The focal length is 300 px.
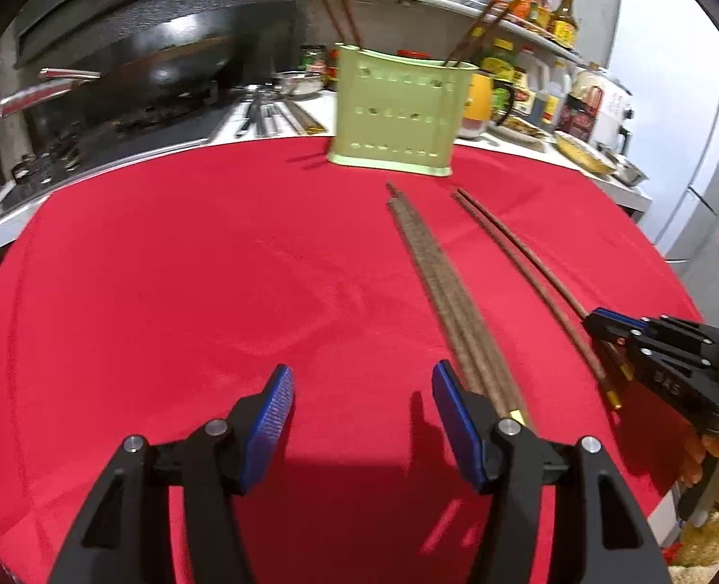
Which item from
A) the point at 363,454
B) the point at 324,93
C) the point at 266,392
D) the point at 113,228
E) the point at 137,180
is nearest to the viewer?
the point at 266,392

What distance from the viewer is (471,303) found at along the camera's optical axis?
0.186m

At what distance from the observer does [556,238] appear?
263 mm

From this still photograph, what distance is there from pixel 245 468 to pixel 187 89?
60.0cm

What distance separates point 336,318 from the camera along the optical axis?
17.3 cm

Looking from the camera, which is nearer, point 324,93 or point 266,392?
point 266,392

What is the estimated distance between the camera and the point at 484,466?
61 mm

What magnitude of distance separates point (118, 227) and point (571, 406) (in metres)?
0.396

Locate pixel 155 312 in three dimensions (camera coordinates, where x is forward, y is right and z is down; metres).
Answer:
(0.161, -0.133, 0.013)

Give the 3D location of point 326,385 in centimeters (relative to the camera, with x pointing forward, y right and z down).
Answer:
(14.6, -1.7, 4.8)

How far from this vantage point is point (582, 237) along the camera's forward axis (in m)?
0.276

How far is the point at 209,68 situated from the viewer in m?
0.365

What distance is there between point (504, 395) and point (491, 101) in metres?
0.469

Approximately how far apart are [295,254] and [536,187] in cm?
34.3

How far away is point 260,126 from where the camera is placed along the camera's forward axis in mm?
393

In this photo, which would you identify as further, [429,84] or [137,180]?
[137,180]

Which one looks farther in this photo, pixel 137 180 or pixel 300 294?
pixel 137 180

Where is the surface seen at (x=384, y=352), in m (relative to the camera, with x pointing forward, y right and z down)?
(0.162, 0.014, 0.033)

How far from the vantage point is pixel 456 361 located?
0.529ft

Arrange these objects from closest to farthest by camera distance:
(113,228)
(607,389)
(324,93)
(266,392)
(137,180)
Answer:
(266,392), (607,389), (113,228), (137,180), (324,93)

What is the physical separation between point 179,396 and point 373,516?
0.372 feet

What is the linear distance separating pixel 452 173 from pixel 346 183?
13.4cm

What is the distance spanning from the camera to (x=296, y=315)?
0.564 feet
